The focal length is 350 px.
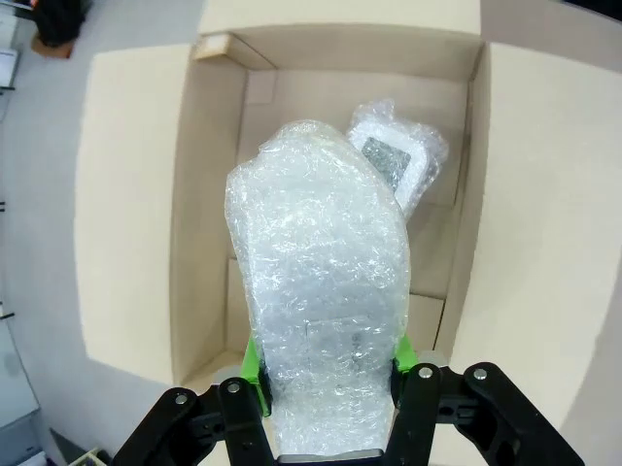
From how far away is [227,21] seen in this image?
0.856 feet

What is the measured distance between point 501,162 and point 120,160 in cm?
32.7

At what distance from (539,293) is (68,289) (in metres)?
2.549

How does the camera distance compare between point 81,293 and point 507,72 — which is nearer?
point 507,72

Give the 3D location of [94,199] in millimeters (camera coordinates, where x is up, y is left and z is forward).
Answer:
(38, 220, 311)

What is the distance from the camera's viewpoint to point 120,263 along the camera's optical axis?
32.0 cm

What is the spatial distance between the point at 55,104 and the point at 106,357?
2291mm

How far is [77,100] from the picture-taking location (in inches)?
67.04

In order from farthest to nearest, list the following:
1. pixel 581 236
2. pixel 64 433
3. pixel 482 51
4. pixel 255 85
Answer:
pixel 64 433 → pixel 255 85 → pixel 482 51 → pixel 581 236

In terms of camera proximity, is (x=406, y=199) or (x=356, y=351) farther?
(x=406, y=199)

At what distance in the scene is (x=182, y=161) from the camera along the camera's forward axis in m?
0.304

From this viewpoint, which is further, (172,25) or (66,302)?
(66,302)

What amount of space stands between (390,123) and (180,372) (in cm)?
32.6

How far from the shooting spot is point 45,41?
1.596 metres

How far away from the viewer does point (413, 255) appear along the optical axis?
339mm

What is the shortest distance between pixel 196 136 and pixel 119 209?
10.5cm

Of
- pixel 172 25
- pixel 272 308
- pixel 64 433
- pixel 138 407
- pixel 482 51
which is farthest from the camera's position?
pixel 64 433

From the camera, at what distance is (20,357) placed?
8.616 ft

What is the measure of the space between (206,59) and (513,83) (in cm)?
26.7

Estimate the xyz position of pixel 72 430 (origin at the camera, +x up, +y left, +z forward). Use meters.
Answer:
(-1.873, 2.294, 2.455)

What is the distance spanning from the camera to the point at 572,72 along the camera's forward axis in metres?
0.179

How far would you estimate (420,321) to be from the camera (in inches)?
13.48

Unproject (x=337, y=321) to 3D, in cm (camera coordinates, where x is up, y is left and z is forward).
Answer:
(-2.9, -0.9, 11.5)
